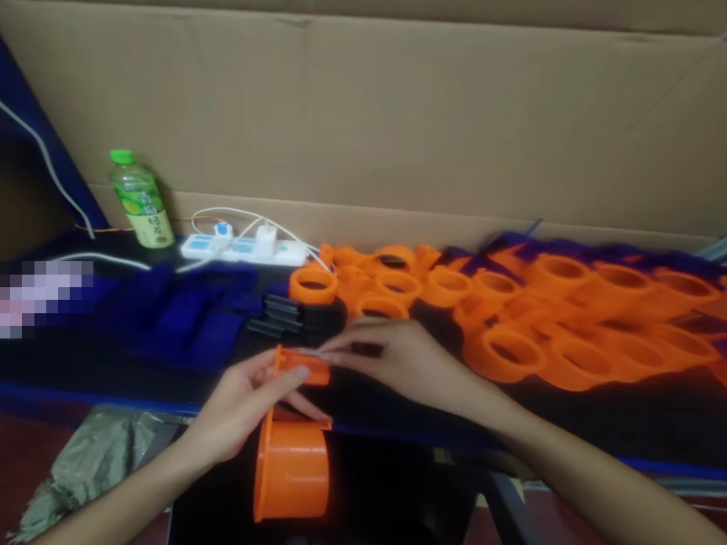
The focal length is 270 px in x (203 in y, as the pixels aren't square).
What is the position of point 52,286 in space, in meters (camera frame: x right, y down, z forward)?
(-0.468, 0.029, 0.308)

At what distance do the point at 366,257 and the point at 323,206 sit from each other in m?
0.180

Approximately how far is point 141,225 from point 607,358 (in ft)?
2.322

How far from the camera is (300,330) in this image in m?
0.361

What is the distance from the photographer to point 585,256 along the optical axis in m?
0.544

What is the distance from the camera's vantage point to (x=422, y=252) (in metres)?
0.530

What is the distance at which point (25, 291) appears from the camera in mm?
285

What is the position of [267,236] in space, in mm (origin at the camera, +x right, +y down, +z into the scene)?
(-160, -81, 425)

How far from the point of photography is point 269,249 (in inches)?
17.13

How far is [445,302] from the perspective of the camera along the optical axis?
1.633 feet

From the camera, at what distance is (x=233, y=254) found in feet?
1.437

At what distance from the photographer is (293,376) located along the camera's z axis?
22.0 centimetres

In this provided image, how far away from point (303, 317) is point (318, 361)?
13.2 centimetres

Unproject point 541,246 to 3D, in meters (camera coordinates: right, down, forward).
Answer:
(0.294, -0.059, 0.554)

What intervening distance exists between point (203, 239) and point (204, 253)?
46 mm

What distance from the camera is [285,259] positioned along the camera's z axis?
47.1 centimetres
